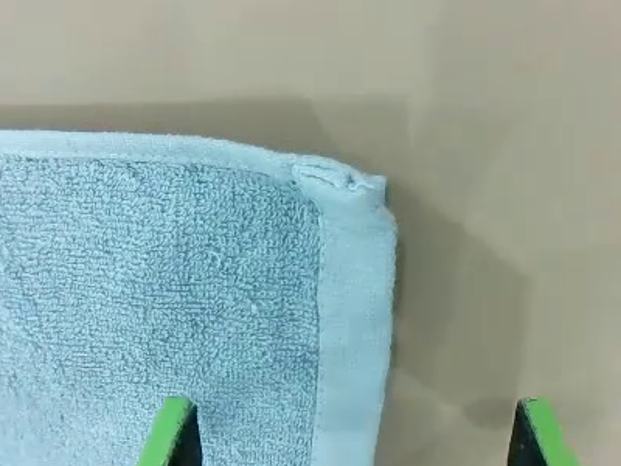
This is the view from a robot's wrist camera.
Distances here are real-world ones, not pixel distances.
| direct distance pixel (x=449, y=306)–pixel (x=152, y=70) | 9 centimeters |
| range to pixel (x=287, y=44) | 12 centimeters |
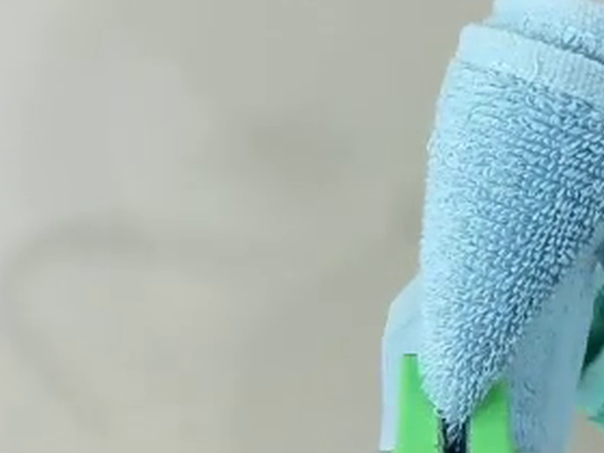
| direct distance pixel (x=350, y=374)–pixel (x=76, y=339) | 22 centimeters |
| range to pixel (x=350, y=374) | 41 centimeters |
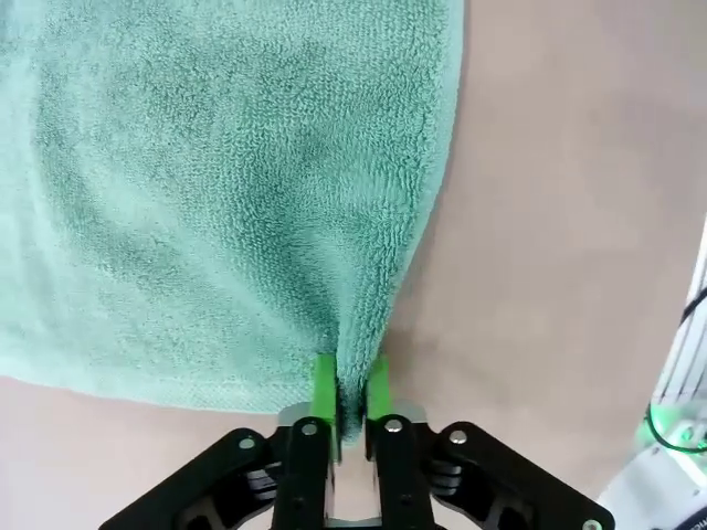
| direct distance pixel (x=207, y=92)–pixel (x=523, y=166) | 11 centimeters |
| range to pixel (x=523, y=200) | 13 centimeters |
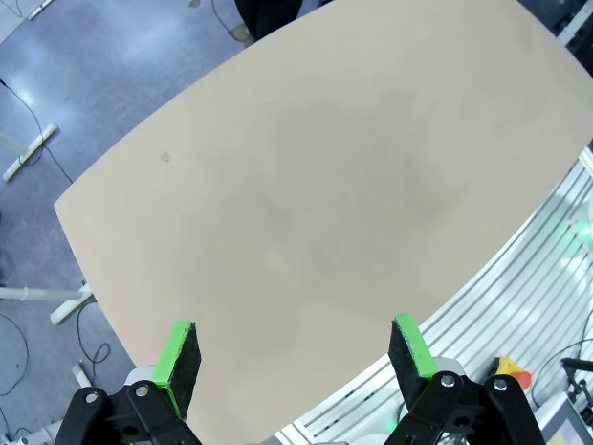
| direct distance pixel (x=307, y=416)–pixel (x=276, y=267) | 33 centimeters |
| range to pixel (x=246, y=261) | 55 centimeters |
